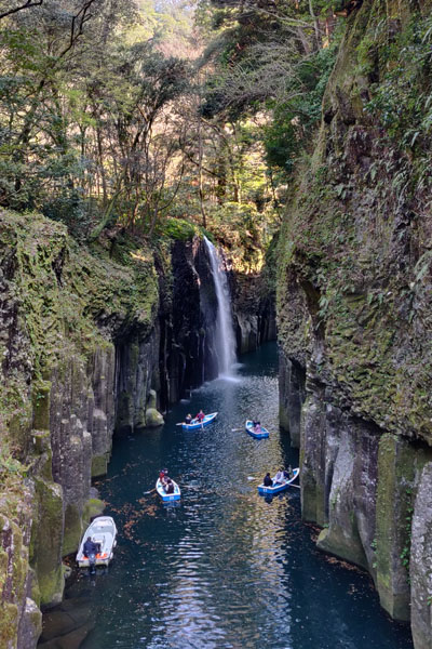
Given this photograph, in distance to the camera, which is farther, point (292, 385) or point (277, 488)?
point (292, 385)

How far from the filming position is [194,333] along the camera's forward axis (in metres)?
39.3

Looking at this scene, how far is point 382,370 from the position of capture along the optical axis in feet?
45.2

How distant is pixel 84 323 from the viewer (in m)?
21.8

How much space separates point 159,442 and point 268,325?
3723cm

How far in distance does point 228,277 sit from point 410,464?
37.4 metres

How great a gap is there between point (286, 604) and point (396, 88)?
45.0 feet

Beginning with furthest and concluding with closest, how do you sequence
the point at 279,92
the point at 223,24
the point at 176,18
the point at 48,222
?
the point at 176,18 → the point at 223,24 → the point at 279,92 → the point at 48,222

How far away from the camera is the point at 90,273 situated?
25062 millimetres

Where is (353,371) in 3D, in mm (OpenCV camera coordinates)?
(3942, 1345, 14820)

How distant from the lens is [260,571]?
609 inches

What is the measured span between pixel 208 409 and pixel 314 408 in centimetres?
1665

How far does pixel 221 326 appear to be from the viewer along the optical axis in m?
47.0

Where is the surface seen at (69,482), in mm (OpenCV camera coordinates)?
(-4576, 4947, 16188)

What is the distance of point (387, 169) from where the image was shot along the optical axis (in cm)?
1385

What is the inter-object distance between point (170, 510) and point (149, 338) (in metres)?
12.8

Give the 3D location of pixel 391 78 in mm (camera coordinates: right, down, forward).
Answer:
(4523, -6333, 13344)

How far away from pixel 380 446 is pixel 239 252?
39.0m

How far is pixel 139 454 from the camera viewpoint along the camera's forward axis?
2561 centimetres

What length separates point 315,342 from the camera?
1773cm

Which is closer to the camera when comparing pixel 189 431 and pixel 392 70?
pixel 392 70

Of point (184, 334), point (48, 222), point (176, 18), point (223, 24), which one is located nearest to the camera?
point (48, 222)
